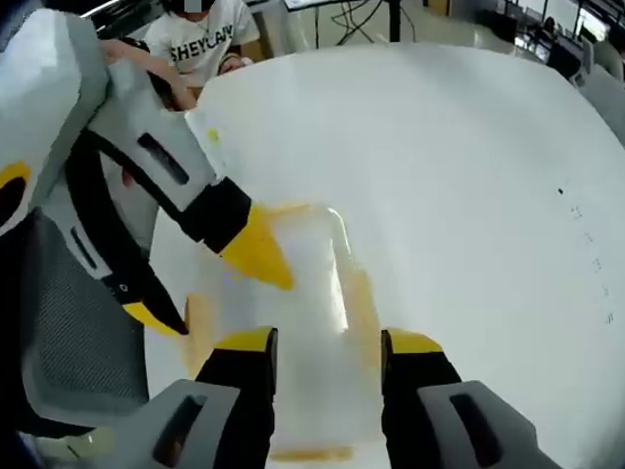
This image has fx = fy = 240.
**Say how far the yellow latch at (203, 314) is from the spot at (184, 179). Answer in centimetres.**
19.0

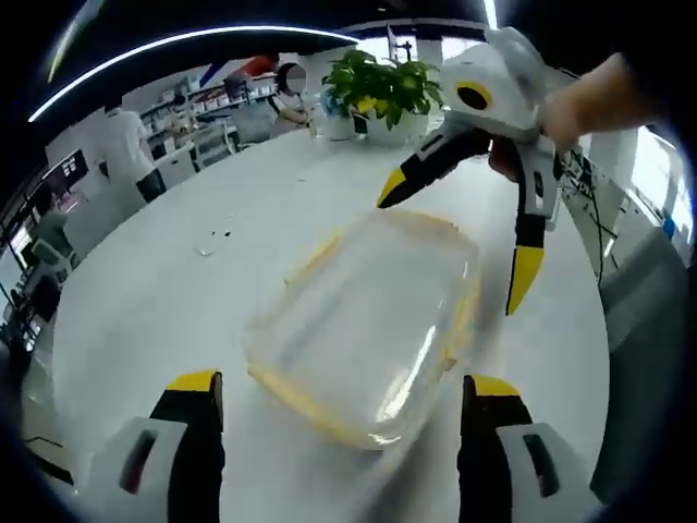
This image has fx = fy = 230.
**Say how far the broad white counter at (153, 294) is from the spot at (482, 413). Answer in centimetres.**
39.0

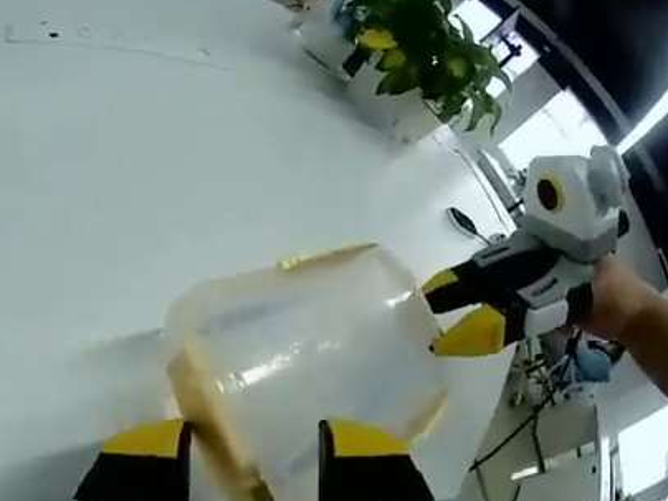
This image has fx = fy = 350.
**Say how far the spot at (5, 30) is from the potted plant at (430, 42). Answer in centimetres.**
61.9

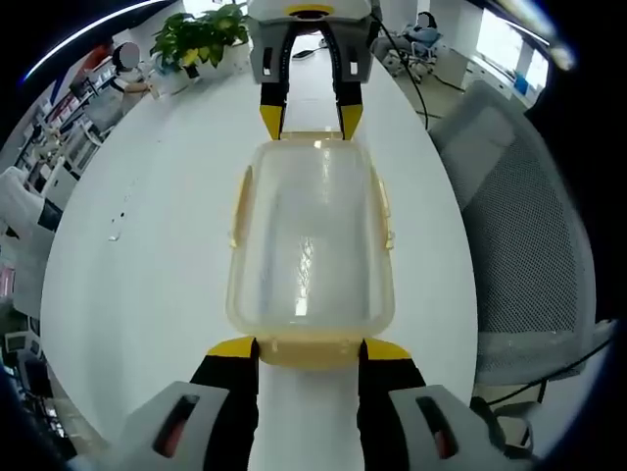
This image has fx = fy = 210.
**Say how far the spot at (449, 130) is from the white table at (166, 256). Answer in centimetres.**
52.0

